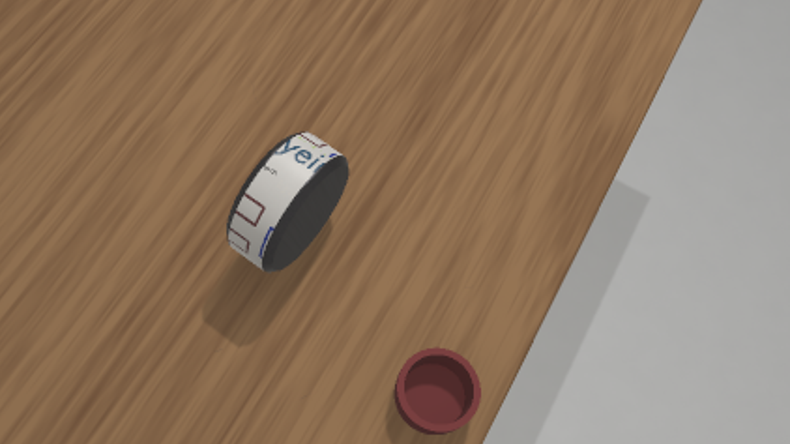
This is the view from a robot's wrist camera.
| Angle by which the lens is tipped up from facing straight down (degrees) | 25 |
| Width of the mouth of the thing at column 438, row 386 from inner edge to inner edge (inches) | 1.6 |
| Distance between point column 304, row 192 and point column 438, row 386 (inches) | 5.9 |
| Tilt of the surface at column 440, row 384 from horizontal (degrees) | 0 |
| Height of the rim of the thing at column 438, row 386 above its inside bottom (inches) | 0.8 |
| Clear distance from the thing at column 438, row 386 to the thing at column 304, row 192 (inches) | 3.8 |
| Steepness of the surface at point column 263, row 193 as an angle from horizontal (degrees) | 26 |
